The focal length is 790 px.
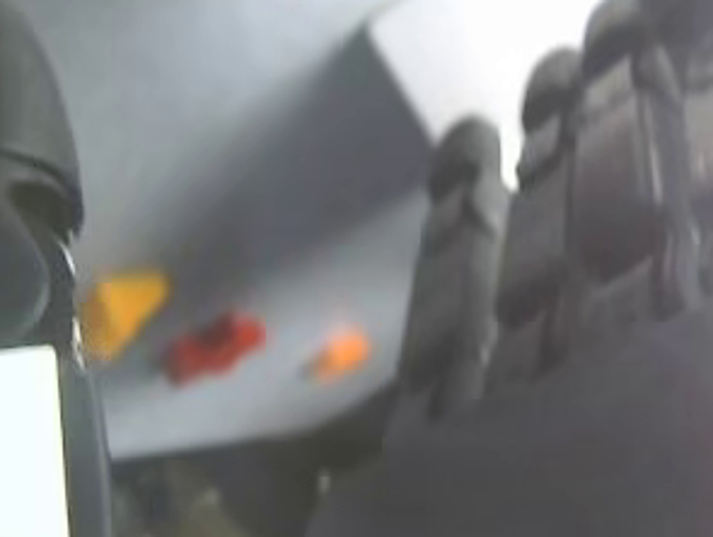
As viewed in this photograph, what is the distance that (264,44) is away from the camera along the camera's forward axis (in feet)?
0.871

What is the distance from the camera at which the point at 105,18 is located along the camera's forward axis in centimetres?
22.6

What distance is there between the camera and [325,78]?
298 millimetres

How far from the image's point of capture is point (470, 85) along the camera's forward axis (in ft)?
0.848

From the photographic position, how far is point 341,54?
11.40 inches

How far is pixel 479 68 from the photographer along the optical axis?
0.258m

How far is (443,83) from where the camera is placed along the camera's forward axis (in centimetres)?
26.2

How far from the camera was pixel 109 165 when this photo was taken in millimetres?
290

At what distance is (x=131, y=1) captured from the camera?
22.5cm
